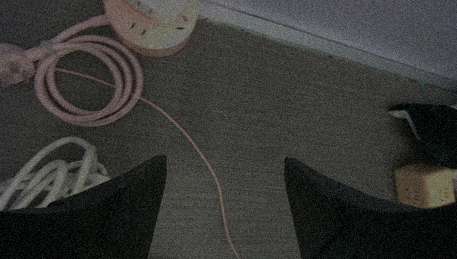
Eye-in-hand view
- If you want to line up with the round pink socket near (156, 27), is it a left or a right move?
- left
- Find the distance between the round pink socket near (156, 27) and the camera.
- 25.6 centimeters
